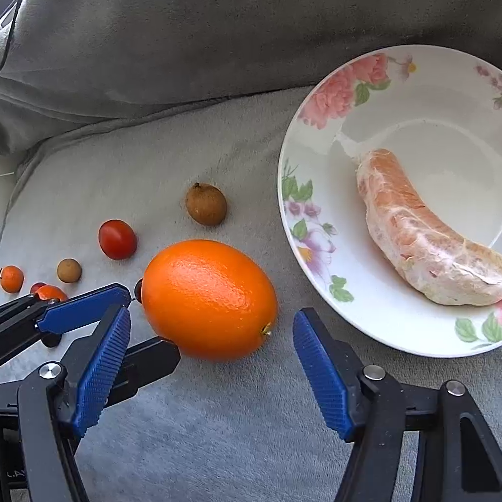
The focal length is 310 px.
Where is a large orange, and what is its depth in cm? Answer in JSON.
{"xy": [206, 296], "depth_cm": 13.5}
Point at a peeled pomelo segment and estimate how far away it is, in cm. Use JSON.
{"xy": [452, 270], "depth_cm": 9.5}
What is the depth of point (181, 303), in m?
0.138
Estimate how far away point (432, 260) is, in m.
0.103
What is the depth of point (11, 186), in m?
0.453
